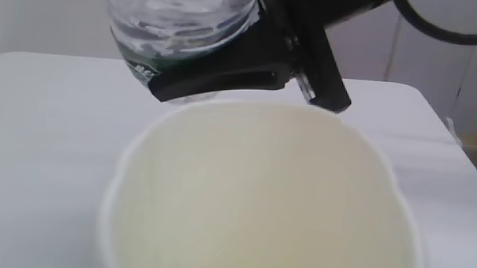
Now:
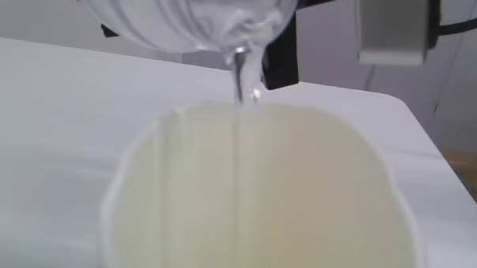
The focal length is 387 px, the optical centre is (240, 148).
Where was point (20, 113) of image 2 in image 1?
[52, 122]
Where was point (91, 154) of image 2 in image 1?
[118, 157]
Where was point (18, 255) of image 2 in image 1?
[59, 252]
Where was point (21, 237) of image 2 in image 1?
[61, 235]
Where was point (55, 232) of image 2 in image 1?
[90, 229]
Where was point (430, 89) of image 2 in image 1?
[452, 73]
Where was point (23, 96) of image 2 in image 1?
[53, 105]
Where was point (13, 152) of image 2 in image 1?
[48, 158]
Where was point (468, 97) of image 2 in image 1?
out of view
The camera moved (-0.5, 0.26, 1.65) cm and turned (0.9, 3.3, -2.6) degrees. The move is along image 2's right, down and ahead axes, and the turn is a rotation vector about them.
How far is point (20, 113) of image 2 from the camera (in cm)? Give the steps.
In image 1: (52, 122)
Lens distortion: small
Corrected for the turn = (52, 122) rotated by (-0.9, -3.3, 2.6) degrees = (25, 118)
Disparity in x = 25 - 20 = 5 px, too small to triangulate
Depth by eye ≈ 35.2 cm
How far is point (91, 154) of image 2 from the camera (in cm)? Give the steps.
In image 1: (118, 157)
Lens distortion: small
Corrected for the turn = (118, 157) rotated by (-0.9, -3.3, 2.6) degrees = (93, 157)
Disparity in y = 157 - 154 = 3 px, too small to triangulate
Depth by eye ≈ 30.7 cm
